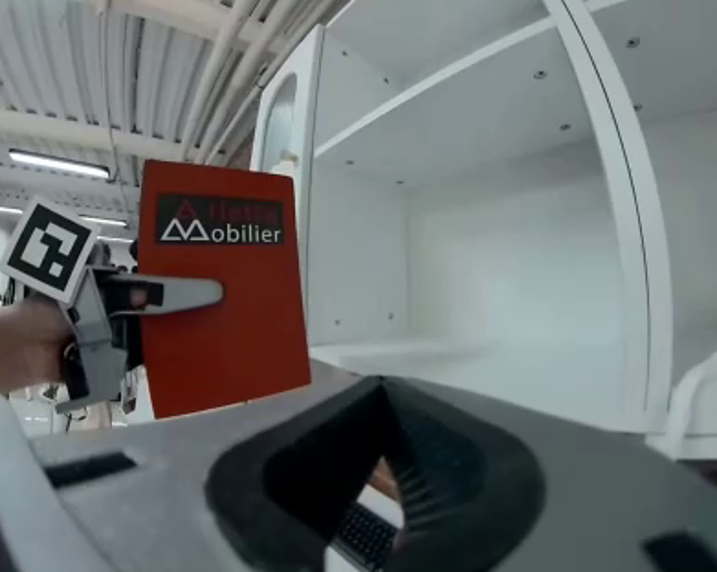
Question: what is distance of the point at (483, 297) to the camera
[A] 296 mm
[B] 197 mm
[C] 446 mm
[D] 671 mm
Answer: C

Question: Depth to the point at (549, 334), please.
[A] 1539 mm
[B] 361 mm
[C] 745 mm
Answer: B

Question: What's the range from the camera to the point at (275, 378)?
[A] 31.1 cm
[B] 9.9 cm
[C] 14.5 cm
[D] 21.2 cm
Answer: A

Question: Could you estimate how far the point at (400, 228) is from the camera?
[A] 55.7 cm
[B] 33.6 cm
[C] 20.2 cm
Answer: A

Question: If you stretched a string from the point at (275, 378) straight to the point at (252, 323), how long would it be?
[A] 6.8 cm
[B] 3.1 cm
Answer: A

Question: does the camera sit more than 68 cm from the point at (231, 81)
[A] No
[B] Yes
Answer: B

